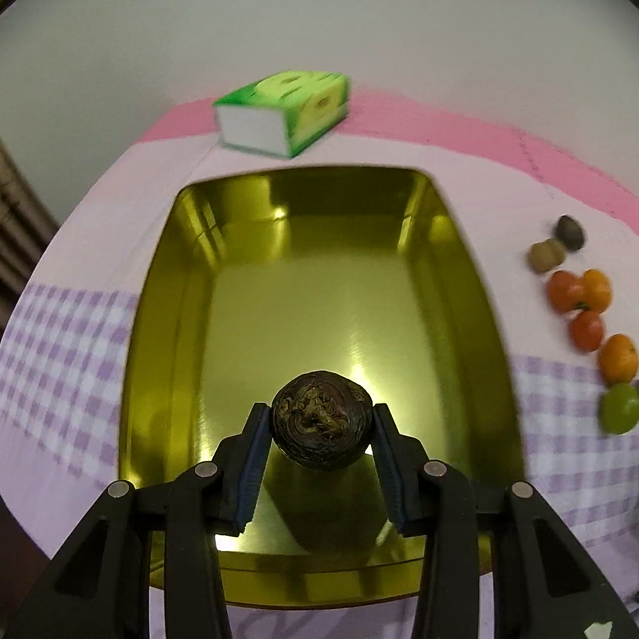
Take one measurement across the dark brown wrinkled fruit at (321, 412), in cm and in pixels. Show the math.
Physical span: about 3.9 cm
Edge pixels: (321, 370), (321, 470)
Span in the image = 470 - 370 = 100 px
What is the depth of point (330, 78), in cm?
24.5
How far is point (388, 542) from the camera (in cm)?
12.8
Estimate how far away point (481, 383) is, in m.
0.142
